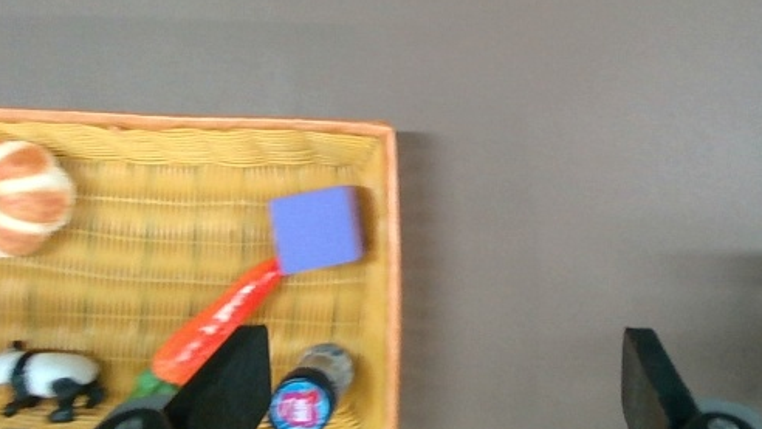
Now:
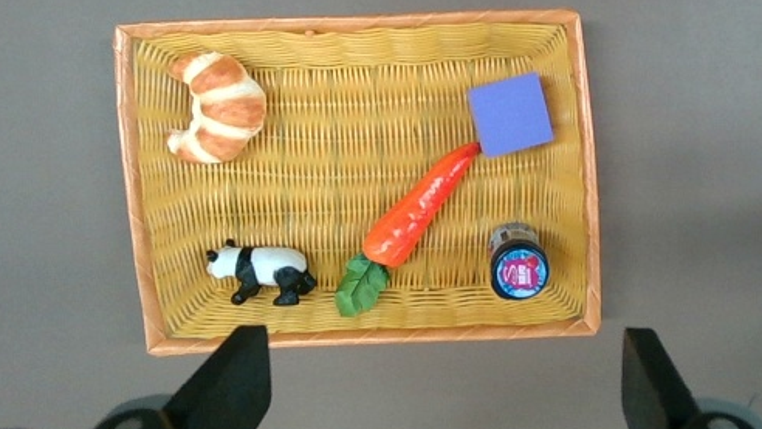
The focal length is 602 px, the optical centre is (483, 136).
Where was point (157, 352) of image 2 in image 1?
out of view
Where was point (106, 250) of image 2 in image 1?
out of view
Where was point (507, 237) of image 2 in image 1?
[301, 363]
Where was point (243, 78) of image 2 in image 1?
[47, 169]
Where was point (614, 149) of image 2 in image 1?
[446, 269]
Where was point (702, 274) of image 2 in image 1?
[537, 416]
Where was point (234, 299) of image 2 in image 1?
[5, 411]
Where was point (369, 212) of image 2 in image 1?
[176, 320]
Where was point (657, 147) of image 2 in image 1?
[493, 271]
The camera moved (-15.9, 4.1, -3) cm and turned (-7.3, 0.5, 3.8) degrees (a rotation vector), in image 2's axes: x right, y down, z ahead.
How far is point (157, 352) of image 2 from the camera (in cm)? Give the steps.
Match in image 1: out of view, so can't triangulate
Estimated depth ~ 50.8 cm
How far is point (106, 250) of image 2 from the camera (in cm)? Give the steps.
Match in image 1: out of view, so can't triangulate
Estimated depth ~ 56.8 cm
